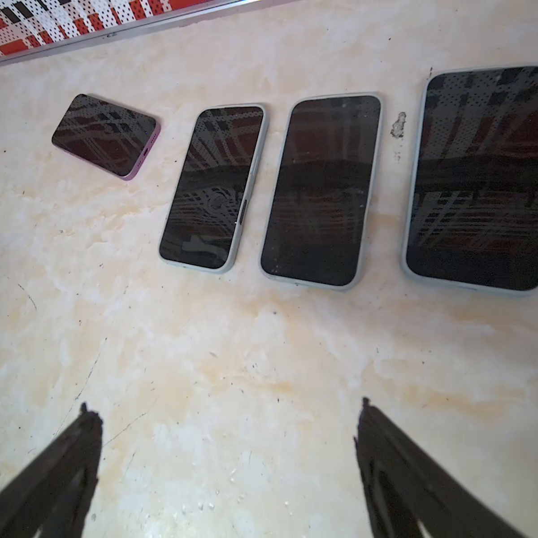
In the approach direction, what's the distance between the fingertips and the phones?
17 cm
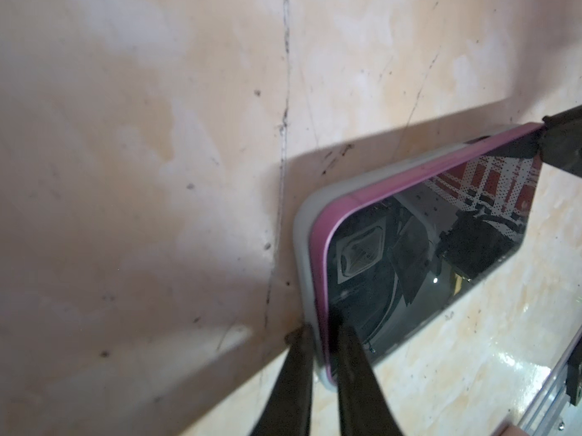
In the approach direction, what's the distance between the fingertips and the gray case near (303, 239)?
1 cm
